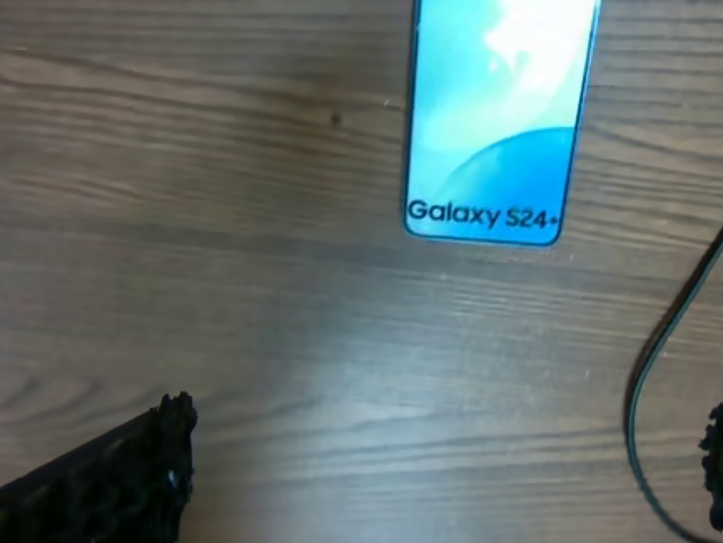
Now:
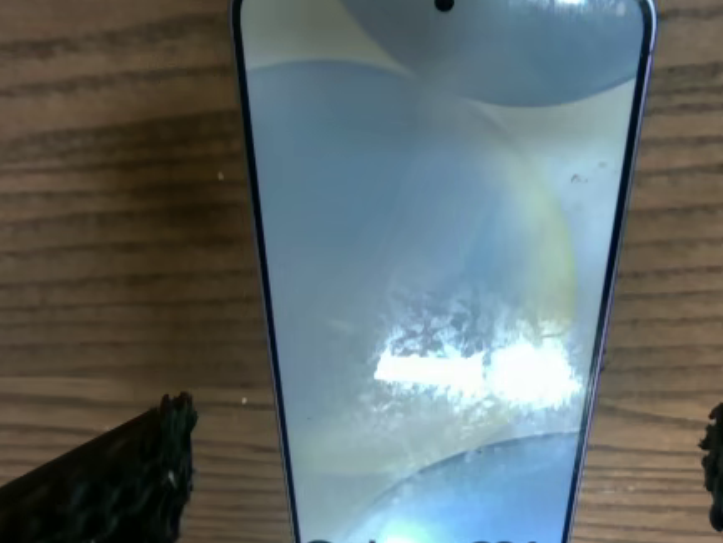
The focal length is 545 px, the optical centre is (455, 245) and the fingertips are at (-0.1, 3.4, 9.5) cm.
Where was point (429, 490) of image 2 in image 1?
[488, 164]
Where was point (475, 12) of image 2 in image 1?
out of view
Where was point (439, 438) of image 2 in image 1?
[500, 124]
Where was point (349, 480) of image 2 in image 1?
[444, 154]
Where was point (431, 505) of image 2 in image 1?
[488, 176]
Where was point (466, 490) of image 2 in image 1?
[509, 165]
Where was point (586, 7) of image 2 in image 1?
out of view
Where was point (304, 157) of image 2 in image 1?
out of view
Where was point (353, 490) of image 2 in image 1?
[445, 162]
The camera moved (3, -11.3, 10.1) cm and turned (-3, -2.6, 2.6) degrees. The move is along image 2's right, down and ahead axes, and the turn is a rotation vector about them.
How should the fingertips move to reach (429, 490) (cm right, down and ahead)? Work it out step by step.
Same point in image 1: (488, 164)
Lens distortion: small
Corrected for the turn = (488, 164) rotated by (3, 2.6, -2.6) degrees = (509, 132)
Disparity in y = 132 - 490 = -358 px
Pixels from centre = 132 - 245 = -113 px
Depth = (focal length * move down - pixels from centre * move ahead) / disparity = (545 * (-11.3) - (-113) * 10.1) / (-358) = (-6158.5 - (-1141.3)) / (-358) = -5017.2 / (-358) = 14.0 cm
Right of the camera = (x - centre x) * depth / focal length = (429 - 455) * 14.0 / 545 = -0.7 cm
Down from the camera = (y - centre y) * depth / focal length = (490 - 245) * 14.0 / 545 = 6.3 cm
Offset = (right, down, depth) - fingertips = (-0.7, 6.3, 14.0) - (-0.1, 3.4, 9.5) = (-0.6, 2.9, 4.5) cm
Between the fingers? no
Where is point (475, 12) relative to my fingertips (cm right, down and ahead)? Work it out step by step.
Same point in image 1: out of view, so can't triangulate
Depth: about 9.4 cm
Right of the camera = (x - centre x) * depth / focal length = (475 - 455) * 9.4 / 545 = 0.3 cm
Down from the camera = (y - centre y) * depth / focal length = (12 - 245) * 9.4 / 545 = -4.0 cm
Offset = (right, down, depth) - fingertips = (0.3, -4.0, 9.4) - (-0.1, 3.4, 9.5) = (0.4, -7.4, -0.1) cm
Between the fingers? no
